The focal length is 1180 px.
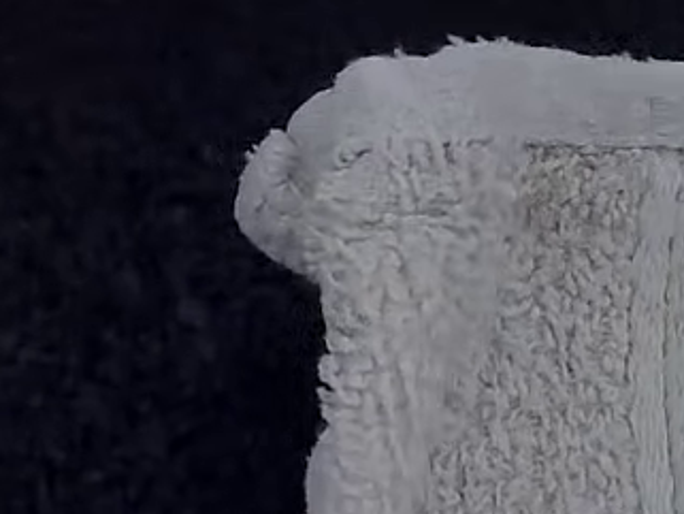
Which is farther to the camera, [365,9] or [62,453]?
[365,9]

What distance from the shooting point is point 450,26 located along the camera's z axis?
151 mm

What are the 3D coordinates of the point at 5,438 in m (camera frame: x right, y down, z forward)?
(-0.039, 0.020, 0.129)

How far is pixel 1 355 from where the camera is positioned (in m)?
0.133

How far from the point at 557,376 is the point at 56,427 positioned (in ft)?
0.191

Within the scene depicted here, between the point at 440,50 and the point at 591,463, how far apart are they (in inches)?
2.16

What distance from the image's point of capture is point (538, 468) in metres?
0.130

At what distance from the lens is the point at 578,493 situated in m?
0.129

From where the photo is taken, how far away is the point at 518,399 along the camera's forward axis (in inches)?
5.26

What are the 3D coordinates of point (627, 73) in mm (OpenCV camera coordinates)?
(37, -24, 147)

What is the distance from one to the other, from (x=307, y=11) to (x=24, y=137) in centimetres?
4.0

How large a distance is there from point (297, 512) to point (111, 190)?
0.045 meters

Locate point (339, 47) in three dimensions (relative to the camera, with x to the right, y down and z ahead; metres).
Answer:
(0.000, -0.027, 0.149)

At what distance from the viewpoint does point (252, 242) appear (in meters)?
0.139

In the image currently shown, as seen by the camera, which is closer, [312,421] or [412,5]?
[312,421]

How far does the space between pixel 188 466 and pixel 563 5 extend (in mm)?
78

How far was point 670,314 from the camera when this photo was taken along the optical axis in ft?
0.455

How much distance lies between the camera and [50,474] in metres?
0.128

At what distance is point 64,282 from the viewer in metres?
0.136

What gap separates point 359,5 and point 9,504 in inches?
3.03
